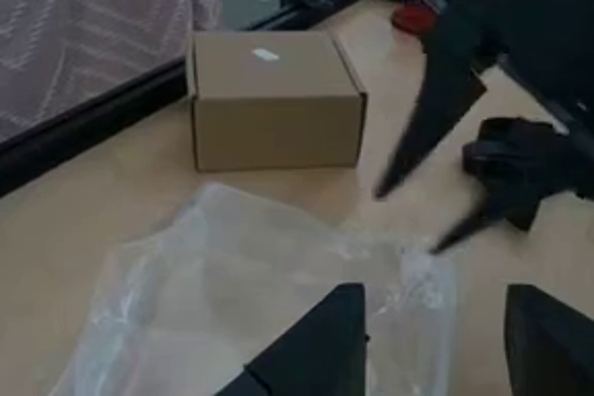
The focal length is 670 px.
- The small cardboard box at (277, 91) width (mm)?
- 101 millimetres
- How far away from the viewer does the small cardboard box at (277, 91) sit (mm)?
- 398 millimetres
